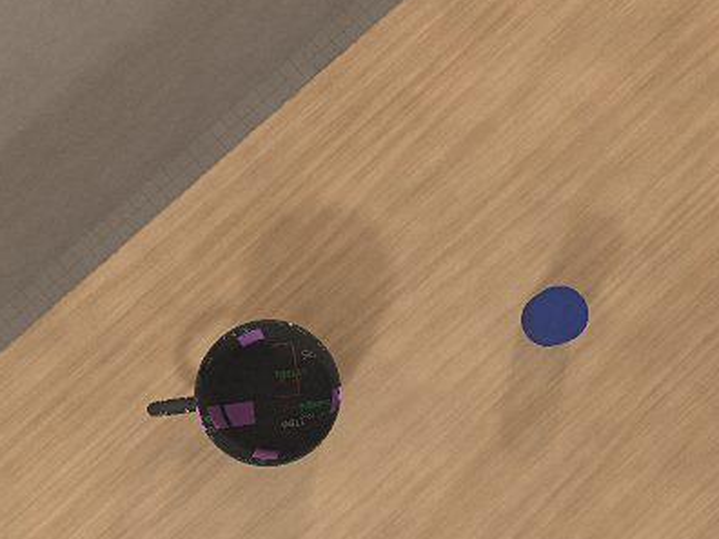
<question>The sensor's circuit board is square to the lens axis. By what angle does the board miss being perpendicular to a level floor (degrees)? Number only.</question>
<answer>84</answer>
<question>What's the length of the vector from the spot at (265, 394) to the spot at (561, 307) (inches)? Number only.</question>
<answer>8.8</answer>
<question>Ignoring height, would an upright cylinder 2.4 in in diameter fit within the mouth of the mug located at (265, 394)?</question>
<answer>yep</answer>
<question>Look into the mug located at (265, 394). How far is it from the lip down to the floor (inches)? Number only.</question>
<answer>3.3</answer>
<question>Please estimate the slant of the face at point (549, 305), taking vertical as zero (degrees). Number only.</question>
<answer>90</answer>
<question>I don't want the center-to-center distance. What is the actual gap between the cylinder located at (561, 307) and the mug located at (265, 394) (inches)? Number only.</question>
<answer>5.5</answer>
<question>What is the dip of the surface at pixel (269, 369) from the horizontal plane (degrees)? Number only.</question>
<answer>0</answer>
